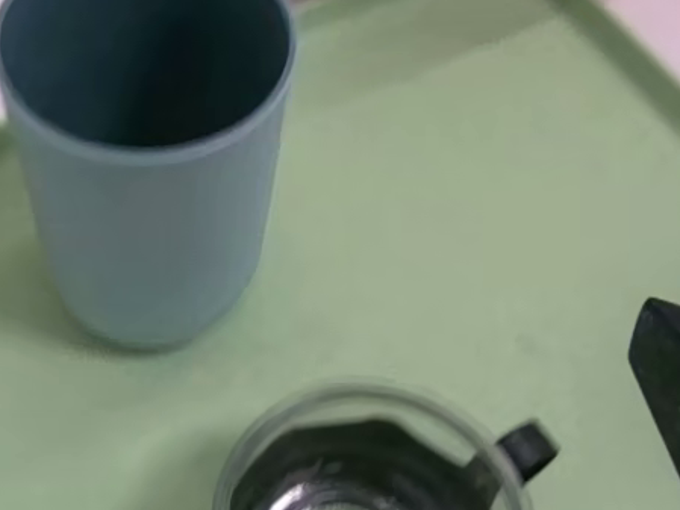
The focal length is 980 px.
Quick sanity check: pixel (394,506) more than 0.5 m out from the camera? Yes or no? no
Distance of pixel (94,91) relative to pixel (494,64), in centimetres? approximately 16.9 cm
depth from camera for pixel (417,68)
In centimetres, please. approximately 38.1 cm
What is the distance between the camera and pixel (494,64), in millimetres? approximately 388 mm
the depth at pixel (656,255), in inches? approximately 13.7 in
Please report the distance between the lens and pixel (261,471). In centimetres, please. approximately 24.4 cm
